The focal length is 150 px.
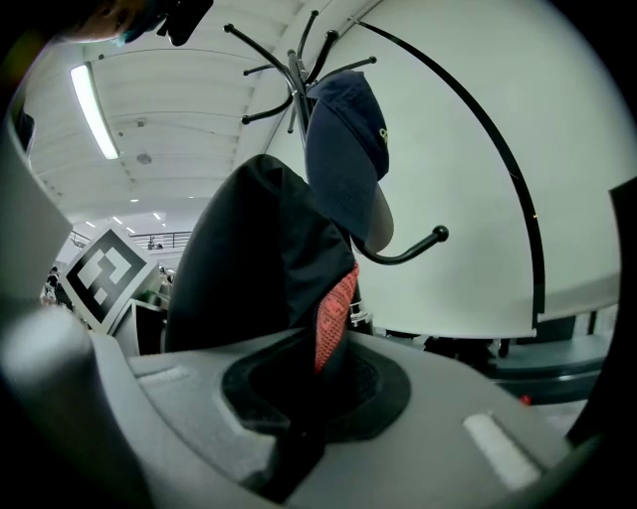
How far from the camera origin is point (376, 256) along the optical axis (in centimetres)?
17.2

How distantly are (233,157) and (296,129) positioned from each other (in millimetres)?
1567

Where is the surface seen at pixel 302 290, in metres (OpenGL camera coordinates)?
(-0.013, -0.027, -0.105)

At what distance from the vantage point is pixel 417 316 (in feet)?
1.398

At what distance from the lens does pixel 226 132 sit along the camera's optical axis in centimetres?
146.6

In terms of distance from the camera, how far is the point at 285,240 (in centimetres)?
11.0

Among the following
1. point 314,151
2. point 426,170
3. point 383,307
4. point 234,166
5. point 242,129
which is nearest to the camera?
point 314,151

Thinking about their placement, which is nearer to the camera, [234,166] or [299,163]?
[299,163]

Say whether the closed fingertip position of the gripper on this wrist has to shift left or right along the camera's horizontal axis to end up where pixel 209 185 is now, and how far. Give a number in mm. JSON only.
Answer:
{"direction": "left", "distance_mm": 2000}

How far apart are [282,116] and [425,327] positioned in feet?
6.447

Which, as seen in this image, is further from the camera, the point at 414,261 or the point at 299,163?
the point at 299,163

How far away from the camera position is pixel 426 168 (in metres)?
0.371

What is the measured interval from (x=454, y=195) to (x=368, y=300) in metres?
0.483

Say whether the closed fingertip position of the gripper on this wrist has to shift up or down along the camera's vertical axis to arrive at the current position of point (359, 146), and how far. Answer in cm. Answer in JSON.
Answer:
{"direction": "up", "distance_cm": 15.0}

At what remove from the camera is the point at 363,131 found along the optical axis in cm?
11.3

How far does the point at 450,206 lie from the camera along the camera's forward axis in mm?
334

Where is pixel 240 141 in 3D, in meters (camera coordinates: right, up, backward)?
(-1.057, 1.484, -1.593)

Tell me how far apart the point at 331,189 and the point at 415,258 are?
44.1 cm

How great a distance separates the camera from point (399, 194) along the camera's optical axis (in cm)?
45.9

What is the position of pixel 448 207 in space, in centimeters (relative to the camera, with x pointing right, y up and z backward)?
(36.4, 12.9, -33.9)

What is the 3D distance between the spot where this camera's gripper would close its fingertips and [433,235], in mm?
174

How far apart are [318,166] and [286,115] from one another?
168.2 cm

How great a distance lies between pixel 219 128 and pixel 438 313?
2611mm

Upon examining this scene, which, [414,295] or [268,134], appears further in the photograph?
[268,134]

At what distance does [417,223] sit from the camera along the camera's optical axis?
1.378ft

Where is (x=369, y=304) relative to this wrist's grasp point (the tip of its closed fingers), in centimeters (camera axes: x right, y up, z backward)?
(21.5, -16.3, -48.3)

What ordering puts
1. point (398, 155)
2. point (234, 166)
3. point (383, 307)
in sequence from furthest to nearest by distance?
point (234, 166), point (383, 307), point (398, 155)
